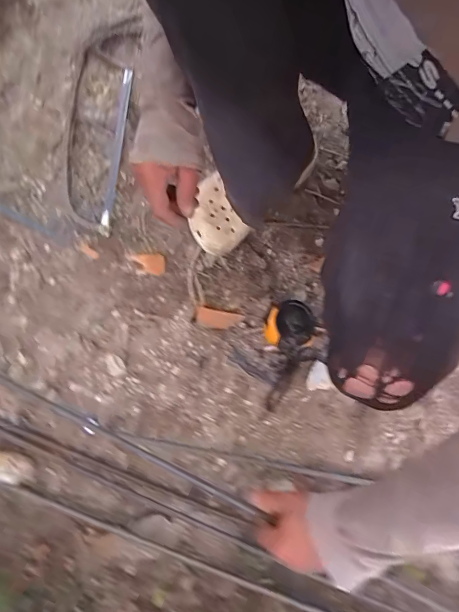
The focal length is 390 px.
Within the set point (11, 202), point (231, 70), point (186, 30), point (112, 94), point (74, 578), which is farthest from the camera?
point (112, 94)

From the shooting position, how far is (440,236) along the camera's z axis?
15.04 inches

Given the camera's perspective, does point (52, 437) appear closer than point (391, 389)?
No

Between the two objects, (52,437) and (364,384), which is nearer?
(364,384)

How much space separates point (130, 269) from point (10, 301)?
16.9 cm

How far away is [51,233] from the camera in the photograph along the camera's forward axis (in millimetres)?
571

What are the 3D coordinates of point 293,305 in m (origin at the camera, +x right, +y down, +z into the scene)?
(0.100, -0.001, 0.608)

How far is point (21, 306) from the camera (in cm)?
54.5

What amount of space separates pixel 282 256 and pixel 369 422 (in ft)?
1.016

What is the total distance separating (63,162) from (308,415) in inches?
21.47

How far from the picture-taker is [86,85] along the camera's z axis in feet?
2.065

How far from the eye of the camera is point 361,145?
1.388ft

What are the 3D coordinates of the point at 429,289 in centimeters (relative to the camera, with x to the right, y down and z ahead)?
(19.6, -1.6, 38.2)

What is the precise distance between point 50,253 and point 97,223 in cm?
8.4

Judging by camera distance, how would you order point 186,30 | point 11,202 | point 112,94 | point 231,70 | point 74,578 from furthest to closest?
point 112,94 → point 11,202 → point 74,578 → point 231,70 → point 186,30

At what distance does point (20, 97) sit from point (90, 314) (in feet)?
1.206

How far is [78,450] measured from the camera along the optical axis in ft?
1.732

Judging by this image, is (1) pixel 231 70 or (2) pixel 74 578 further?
(2) pixel 74 578

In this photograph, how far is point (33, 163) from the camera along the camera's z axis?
0.595 m

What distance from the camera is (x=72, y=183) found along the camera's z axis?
1.955ft

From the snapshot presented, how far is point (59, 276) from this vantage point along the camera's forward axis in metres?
0.567

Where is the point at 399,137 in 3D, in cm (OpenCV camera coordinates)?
(16.8, -16.7, 38.7)

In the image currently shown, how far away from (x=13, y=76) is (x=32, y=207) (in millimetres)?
223
